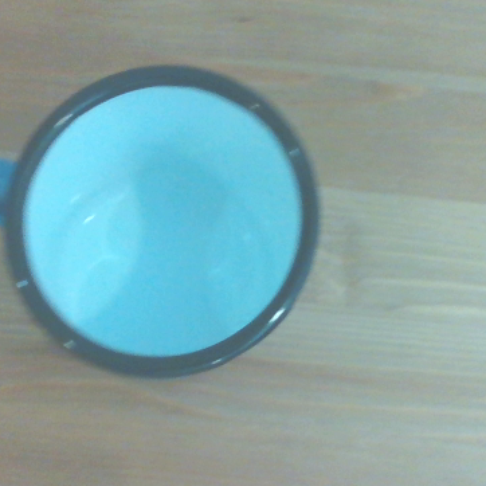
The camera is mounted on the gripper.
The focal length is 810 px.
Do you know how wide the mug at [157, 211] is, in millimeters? Maybe 95 millimeters.
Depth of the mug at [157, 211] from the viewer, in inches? Depth: 12.2 inches.
